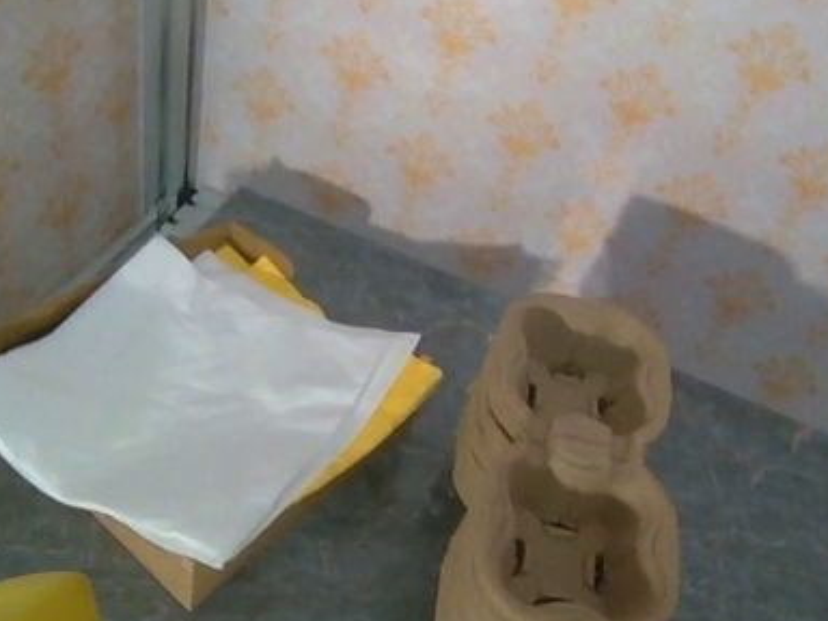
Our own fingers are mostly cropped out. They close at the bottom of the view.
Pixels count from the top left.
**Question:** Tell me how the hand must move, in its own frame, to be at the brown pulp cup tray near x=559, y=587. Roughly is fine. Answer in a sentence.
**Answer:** Measured from the fingertips in the gripper's frame, the brown pulp cup tray near x=559, y=587 lies 3 centimeters to the right, 26 centimeters down and 27 centimeters forward.

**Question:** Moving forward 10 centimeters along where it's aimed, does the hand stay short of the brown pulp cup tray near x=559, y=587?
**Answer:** yes

